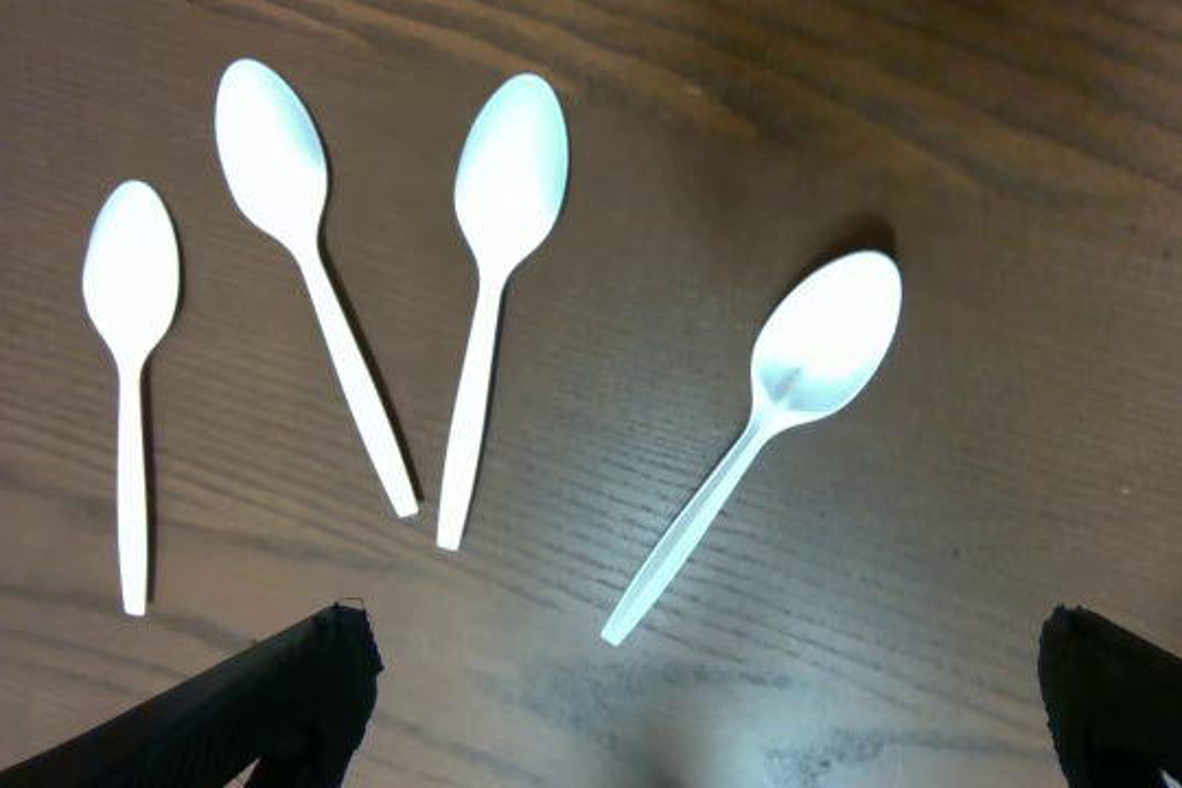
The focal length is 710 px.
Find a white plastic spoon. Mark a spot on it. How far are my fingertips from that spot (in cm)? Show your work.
Where the fingertips would meet: pixel (693, 647), depth ≈ 9.5 cm
White plastic spoon: pixel (511, 176), depth ≈ 23.6 cm
Forward = object depth − fingertip depth = 23.6 − 9.5 = 14.1 cm
Right of the fingertips ≈ -6.2 cm
Down from the fingertips ≈ -10.7 cm
Total distance = √(forward² + right² + down²) = √(14.1² + (-6.2)² + (-10.7)²) = 18.8 cm
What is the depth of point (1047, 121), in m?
0.22
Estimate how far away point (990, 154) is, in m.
0.22
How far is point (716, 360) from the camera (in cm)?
24.3
